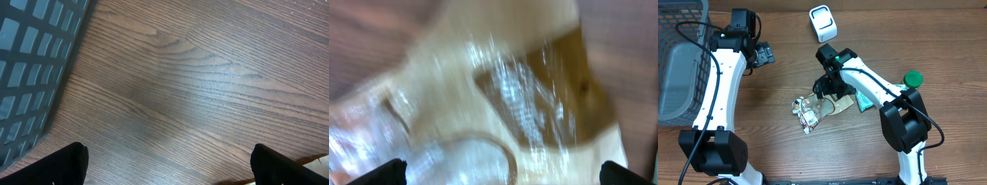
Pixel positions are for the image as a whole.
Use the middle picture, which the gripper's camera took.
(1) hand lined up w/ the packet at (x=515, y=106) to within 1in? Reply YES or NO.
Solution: YES
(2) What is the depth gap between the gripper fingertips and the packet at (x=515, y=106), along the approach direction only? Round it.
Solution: 0.05m
